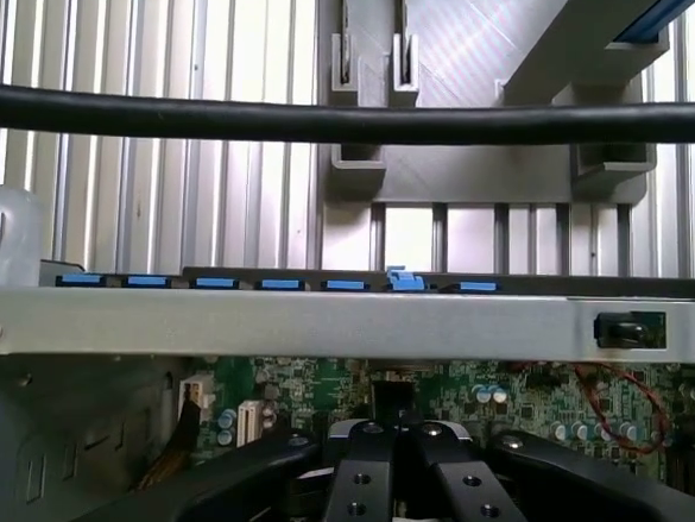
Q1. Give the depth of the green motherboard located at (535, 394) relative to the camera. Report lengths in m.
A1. 0.266 metres.

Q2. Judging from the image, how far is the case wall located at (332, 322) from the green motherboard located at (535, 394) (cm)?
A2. 19.5 centimetres.

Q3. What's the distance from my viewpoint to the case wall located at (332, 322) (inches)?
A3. 4.7 inches.

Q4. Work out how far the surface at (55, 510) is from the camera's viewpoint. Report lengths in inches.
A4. 6.1 inches.

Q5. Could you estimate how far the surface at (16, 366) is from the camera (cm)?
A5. 13.5 centimetres.

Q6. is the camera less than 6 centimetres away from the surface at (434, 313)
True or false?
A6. False.

